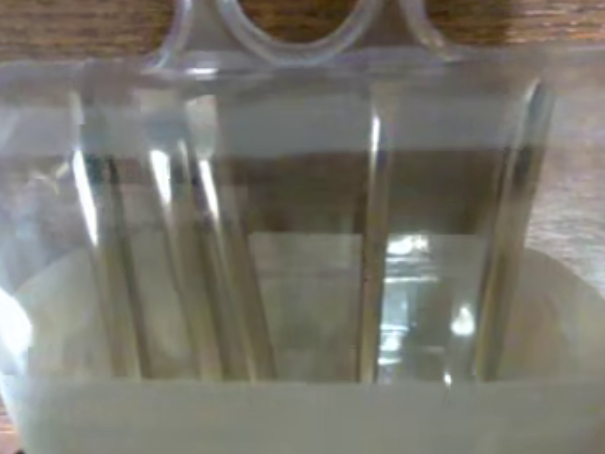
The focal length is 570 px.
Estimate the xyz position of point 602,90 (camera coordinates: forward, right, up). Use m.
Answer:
(0.073, 0.039, 0.018)

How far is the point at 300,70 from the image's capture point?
0.071 metres

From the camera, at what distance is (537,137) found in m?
0.074

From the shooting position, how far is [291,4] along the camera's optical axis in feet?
0.238

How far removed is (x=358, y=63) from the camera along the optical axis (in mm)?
72

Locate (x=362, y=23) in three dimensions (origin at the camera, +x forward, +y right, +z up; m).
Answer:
(0.072, 0.008, 0.026)

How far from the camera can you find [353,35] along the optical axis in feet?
0.238

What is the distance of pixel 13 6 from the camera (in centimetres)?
7.4

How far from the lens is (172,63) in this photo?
0.072 metres

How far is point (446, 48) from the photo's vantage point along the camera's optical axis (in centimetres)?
7.2

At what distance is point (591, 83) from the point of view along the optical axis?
2.88 inches
